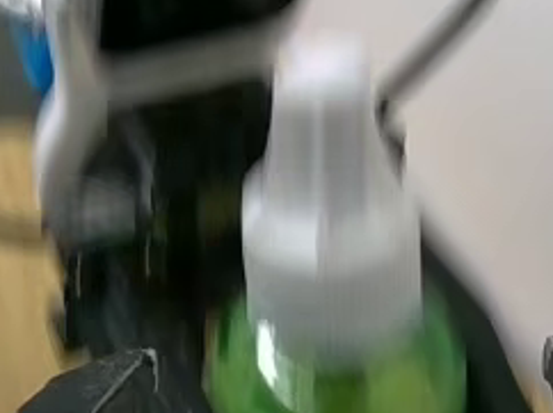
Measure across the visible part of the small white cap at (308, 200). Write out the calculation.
True size ≈ 2.2 cm
Edges: (243, 203), (408, 196)
Size in the image = sqrt((408 - 243)^2 + (203 - 196)^2) = 165 px
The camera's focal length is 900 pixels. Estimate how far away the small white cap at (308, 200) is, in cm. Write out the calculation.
Distance from the camera = focal length * true size / size in the image = 900 * 2.2 / 165 = 12.0 cm
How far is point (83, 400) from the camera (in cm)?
8.6
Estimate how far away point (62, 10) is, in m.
0.17
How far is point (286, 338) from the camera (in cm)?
12.9
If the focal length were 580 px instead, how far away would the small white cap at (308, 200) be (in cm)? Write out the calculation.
Distance from the camera = focal length * true size / size in the image = 580 * 2.2 / 165 = 7.7 cm
